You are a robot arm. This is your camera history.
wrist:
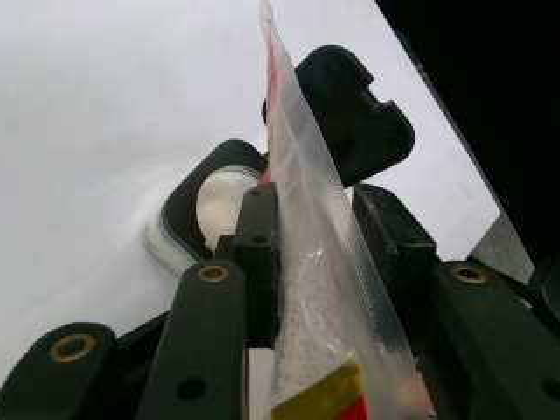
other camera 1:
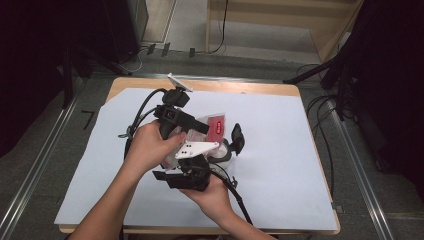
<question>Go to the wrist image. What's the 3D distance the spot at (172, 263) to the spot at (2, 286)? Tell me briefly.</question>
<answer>Best guess: 9.9 centimetres.</answer>
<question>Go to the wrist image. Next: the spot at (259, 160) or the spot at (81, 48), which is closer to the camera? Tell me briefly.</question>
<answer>The closer one is the spot at (259, 160).</answer>
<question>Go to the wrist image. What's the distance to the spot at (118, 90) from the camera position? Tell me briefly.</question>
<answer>Estimated at 28.2 centimetres.</answer>
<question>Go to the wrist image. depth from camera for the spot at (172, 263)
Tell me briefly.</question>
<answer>Its depth is about 25.0 centimetres.</answer>
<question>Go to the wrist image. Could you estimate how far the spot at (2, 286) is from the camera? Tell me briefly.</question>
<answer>About 22.4 centimetres.</answer>
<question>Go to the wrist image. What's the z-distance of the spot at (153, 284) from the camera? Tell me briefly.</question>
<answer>It's roughly 26.6 centimetres from the lens.</answer>
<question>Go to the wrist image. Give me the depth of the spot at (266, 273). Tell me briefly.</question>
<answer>8.0 centimetres, roughly.</answer>
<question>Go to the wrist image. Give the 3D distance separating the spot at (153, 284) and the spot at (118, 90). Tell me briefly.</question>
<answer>About 14.7 centimetres apart.</answer>
